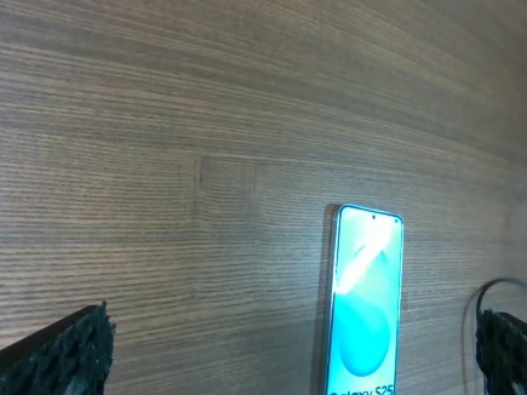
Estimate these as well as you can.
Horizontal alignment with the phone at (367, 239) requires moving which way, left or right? Right, I think.
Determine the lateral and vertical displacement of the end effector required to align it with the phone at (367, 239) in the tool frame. Move 4.9 cm right and 8.9 cm down.
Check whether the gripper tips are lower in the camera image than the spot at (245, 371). No.
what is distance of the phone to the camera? Roughly 29.2 cm from the viewpoint.
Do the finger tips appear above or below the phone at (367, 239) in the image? In the image, the finger tips are below the phone at (367, 239).
